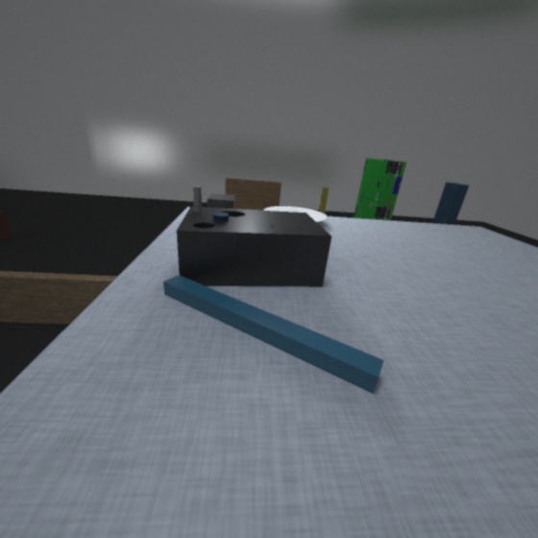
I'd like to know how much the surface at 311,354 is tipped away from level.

approximately 90 degrees

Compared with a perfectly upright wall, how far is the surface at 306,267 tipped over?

approximately 0 degrees

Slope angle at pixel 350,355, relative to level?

approximately 0 degrees

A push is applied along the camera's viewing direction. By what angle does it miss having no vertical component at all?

approximately 24 degrees

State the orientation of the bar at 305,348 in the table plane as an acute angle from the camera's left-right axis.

approximately 32 degrees

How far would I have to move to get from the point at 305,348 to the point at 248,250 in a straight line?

approximately 5.8 in

